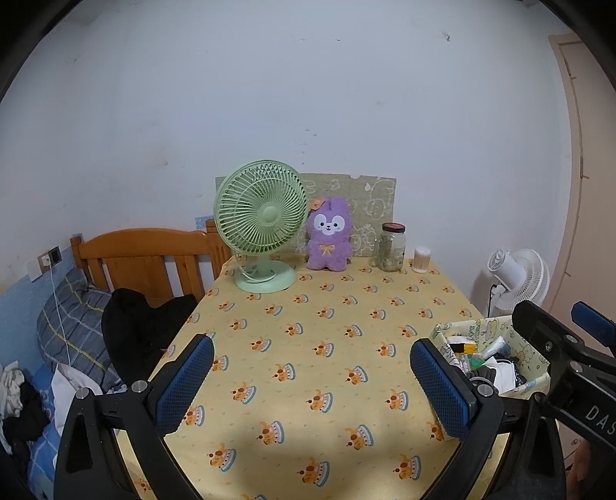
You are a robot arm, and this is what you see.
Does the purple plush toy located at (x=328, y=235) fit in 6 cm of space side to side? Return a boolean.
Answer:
false
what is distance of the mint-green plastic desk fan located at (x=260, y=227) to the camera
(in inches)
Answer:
19.0 in
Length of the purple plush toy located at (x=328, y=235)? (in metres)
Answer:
0.226 m
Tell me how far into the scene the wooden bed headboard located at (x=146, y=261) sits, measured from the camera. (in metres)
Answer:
0.799 m
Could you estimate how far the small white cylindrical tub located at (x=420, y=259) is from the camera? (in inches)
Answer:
27.2 in
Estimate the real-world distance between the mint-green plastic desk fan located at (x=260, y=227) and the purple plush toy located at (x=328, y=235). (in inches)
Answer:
9.9 in
